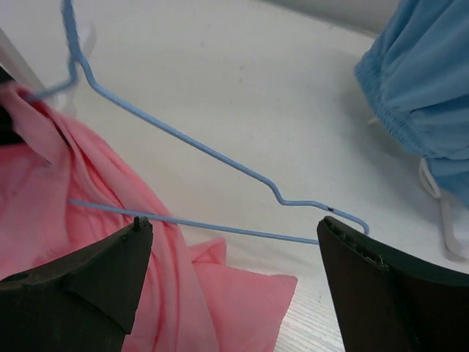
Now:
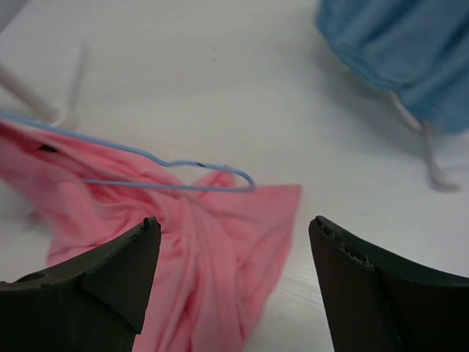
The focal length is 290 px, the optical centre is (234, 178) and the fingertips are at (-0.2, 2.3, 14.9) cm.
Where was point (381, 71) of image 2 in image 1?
[425, 141]
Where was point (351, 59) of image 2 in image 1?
[393, 120]
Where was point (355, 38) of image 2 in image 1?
[412, 106]
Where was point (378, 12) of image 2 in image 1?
[447, 91]
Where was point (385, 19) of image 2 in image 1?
[451, 99]
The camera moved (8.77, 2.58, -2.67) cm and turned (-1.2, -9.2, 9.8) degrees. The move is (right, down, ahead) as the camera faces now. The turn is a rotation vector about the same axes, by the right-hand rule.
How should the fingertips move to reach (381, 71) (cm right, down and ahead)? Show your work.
Same point in image 1: (425, 141)
Lens distortion: small
With the camera's turn undone = (425, 141) rotated by (1.2, 9.2, -9.8) degrees = (490, 89)
Disparity in x = 490 - 381 = 109 px
Pixels from centre = 490 - 234 = 256 px
Depth = (focal length * move right - pixels from centre * move ahead) / disparity = (290 * 8.77 - 256 * (-2.67)) / 109 = (2543.3 - (-683.52)) / 109 = 3226.82 / 109 = 29.6 cm
Right of the camera ≈ 15.3 cm
Down from the camera ≈ -11.1 cm
Offset = (right, down, depth) - fingertips = (15.3, -11.1, 29.6) - (-0.2, 2.3, 14.9) = (15.5, -13.4, 14.7) cm
Between the fingers? no
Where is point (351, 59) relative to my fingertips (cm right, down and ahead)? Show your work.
Same point in image 1: (393, 120)
Lens distortion: small
With the camera's turn undone = (393, 120) rotated by (1.2, 9.2, -9.8) degrees = (446, 73)
Disparity in x = 446 - 351 = 95 px
Pixels from centre = 446 - 234 = 212 px
Depth = (focal length * move right - pixels from centre * move ahead) / disparity = (290 * 8.77 - 212 * (-2.67)) / 95 = (2543.3 - (-566.04)) / 95 = 3109.34 / 95 = 32.7 cm
Right of the camera ≈ 13.4 cm
Down from the camera ≈ -13.7 cm
Offset = (right, down, depth) - fingertips = (13.4, -13.7, 32.7) - (-0.2, 2.3, 14.9) = (13.6, -16.0, 17.8) cm
Between the fingers? no
